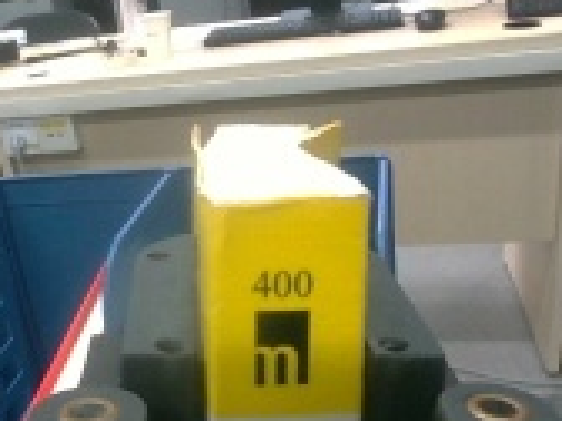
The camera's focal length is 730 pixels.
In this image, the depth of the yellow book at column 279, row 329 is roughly 7.3 cm.
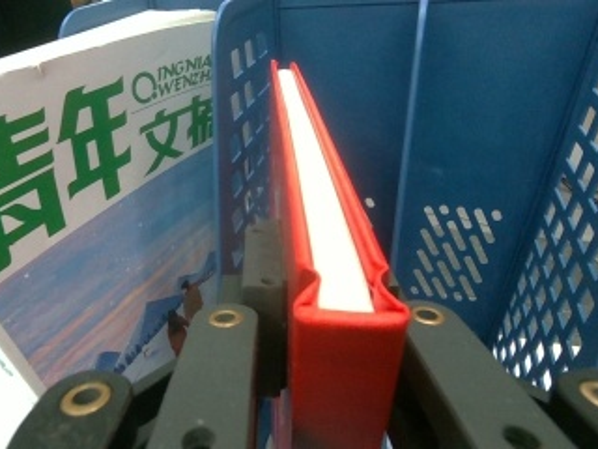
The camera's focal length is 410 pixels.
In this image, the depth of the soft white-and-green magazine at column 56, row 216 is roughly 17.2 cm.
